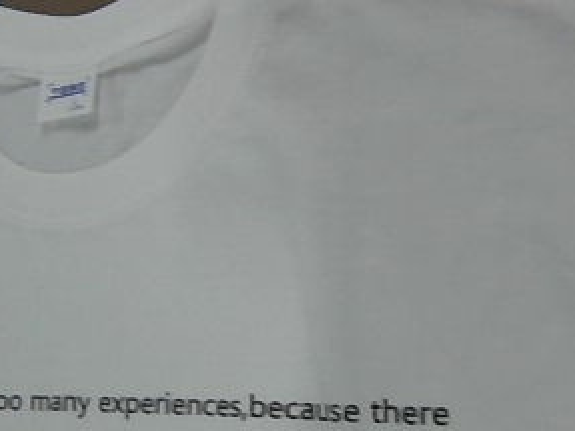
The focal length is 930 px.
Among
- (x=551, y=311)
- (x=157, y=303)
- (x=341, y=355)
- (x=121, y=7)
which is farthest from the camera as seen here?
(x=121, y=7)

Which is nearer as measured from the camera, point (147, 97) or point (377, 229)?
point (377, 229)

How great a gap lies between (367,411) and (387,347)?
25 millimetres

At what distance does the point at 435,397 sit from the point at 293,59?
0.484 feet

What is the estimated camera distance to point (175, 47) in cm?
40.5

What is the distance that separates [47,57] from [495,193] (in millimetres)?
219

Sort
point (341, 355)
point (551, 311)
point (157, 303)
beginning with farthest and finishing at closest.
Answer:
point (157, 303) → point (341, 355) → point (551, 311)

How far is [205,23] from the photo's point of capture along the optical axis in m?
0.402

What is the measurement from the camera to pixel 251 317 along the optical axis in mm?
365

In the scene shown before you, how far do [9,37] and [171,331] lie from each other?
0.169m

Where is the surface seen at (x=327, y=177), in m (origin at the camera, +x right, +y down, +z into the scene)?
(0.016, -0.015, 0.365)

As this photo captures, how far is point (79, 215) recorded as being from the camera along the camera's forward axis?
40.7 cm

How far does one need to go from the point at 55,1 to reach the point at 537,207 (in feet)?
0.806

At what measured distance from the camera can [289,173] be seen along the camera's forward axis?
0.371m

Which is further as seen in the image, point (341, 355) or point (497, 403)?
point (341, 355)

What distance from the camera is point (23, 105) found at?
0.431 metres

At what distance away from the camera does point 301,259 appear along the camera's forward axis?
1.187ft

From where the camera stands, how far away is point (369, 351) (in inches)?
13.57

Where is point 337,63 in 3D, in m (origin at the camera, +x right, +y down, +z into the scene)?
(0.020, -0.061, 0.374)

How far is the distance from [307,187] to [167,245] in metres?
0.066

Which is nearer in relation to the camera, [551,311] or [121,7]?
[551,311]

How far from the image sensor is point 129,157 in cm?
40.3

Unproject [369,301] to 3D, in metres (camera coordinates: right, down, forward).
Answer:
(0.031, 0.033, 0.348)
